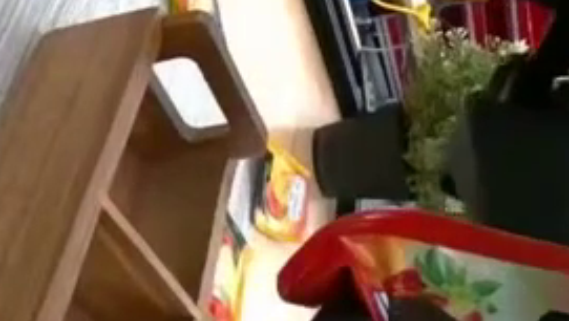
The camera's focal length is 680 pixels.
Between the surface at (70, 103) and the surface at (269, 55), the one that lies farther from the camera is the surface at (269, 55).
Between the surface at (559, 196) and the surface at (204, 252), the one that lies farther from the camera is the surface at (204, 252).
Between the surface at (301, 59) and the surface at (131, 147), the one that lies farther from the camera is the surface at (301, 59).
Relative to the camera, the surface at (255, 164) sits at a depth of 451 millimeters.
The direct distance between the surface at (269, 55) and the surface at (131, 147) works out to 248 millimeters.
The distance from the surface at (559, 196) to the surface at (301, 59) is 470 millimeters.
